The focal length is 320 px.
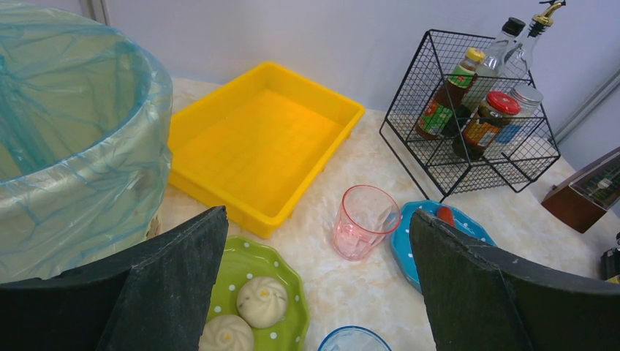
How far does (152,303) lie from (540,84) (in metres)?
1.002

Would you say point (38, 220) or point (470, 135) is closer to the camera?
point (38, 220)

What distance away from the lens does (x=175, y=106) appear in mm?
618

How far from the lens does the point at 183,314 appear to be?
0.102 m

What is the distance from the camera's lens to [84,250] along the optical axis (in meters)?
0.212

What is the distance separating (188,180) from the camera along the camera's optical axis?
1.407 ft

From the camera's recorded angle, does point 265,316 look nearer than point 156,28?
Yes

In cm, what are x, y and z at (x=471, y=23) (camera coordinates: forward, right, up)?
(68.4, 34.3, 33.2)

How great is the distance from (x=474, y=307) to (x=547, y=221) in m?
0.713

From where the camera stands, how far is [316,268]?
1.463ft

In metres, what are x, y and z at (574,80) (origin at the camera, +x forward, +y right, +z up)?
(0.812, 0.675, 0.249)

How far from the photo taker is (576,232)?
2.114 ft

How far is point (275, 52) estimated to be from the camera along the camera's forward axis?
689mm

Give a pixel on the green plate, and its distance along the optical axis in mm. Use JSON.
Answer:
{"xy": [289, 281], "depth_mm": 406}

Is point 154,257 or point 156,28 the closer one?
point 154,257

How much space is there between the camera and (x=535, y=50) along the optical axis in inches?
29.30

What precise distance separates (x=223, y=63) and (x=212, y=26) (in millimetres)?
81

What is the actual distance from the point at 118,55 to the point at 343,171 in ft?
1.330
